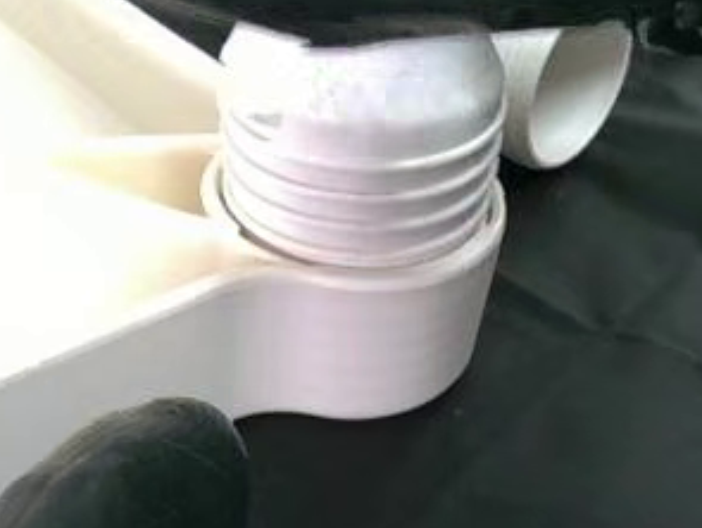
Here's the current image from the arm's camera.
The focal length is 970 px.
depth to the leg at <365, 146>	14 centimeters.
depth at the surface at <336, 488>	18 centimeters.
the corner socket at <355, 303> depth	16 centimeters.
closest to lens, the surface at <372, 507> or the surface at <160, 29>	The surface at <372, 507>.
distance from camera to the surface at <310, 132>	14 centimeters.
